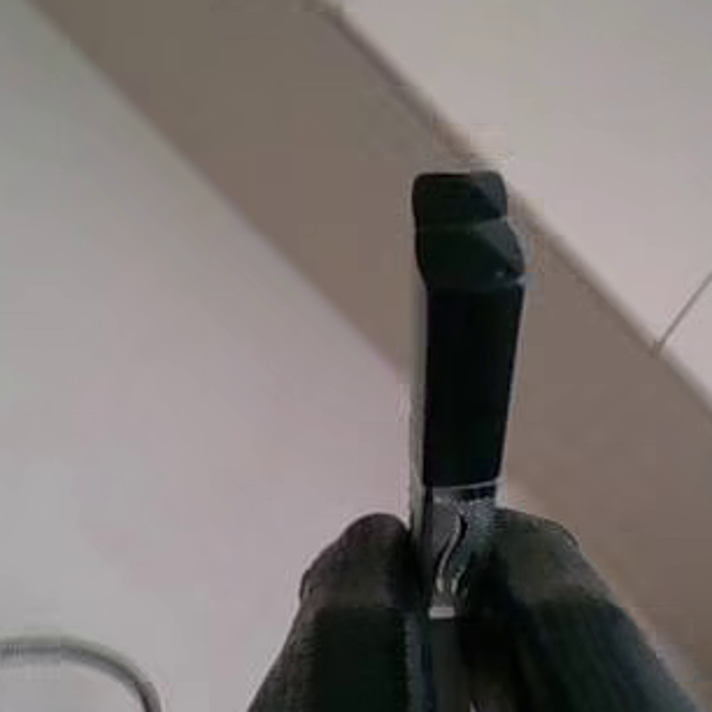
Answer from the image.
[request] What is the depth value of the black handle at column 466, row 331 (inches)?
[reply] 3 inches, roughly.
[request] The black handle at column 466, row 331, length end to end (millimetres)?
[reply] Estimated 28 millimetres.
